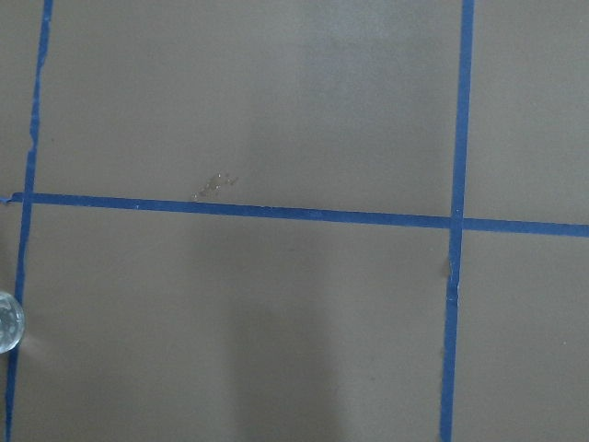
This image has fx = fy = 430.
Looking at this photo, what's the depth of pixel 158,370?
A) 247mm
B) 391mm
B)
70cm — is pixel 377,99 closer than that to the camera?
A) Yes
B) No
A)
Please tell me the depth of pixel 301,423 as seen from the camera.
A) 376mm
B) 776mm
A)
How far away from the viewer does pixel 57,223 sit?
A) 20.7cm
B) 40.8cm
B)
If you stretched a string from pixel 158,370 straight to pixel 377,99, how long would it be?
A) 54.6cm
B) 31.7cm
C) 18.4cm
B)
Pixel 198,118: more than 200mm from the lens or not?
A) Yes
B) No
A)
